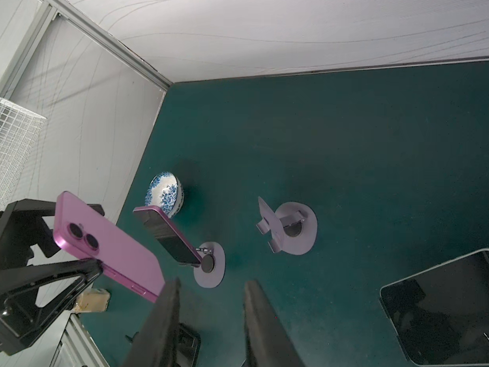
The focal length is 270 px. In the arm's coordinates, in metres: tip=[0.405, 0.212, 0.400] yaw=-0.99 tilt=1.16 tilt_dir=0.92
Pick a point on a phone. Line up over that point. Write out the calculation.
Phone: pixel (467, 311)
Spot straight below the gripper: (386, 324)
Error right in the picture ~ 0.082 m
Error up in the picture ~ 0.006 m
Picture right, in the arm's axes = (cos(yaw), sin(yaw)) = (cos(-0.99), sin(-0.99)) = (0.549, -0.836)
Picture up, in the arm's axes = (-sin(yaw), cos(yaw)) = (0.836, 0.549)
Move = error right * picture right + error up * picture up = 0.082 * (0.549, -0.836) + 0.006 * (0.836, 0.549) = (0.050, -0.065) m
Target = tip + move = (0.405, 0.212) + (0.050, -0.065) = (0.455, 0.147) m
Distance to move = sqrt(0.050**2 + (-0.065)**2) = 0.082 m
Lined up before moving (within 0.02 m)? 0.082 >= 0.02, so no
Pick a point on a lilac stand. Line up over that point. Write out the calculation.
Lilac stand: pixel (293, 224)
Spot straight below the gripper: (386, 324)
Error right in the picture ~ -0.094 m
Error up in the picture ~ 0.137 m
Picture right, in the arm's axes = (cos(yaw), sin(yaw)) = (cos(-0.99), sin(-0.99)) = (0.549, -0.836)
Picture up, in the arm's axes = (-sin(yaw), cos(yaw)) = (0.836, 0.549)
Move = error right * picture right + error up * picture up = -0.094 * (0.549, -0.836) + 0.137 * (0.836, 0.549) = (0.063, 0.154) m
Target = tip + move = (0.405, 0.212) + (0.063, 0.154) = (0.468, 0.366) m
Distance to move = sqrt(0.063**2 + 0.154**2) = 0.166 m
Lined up before moving (within 0.02 m)? 0.166 >= 0.02, so no
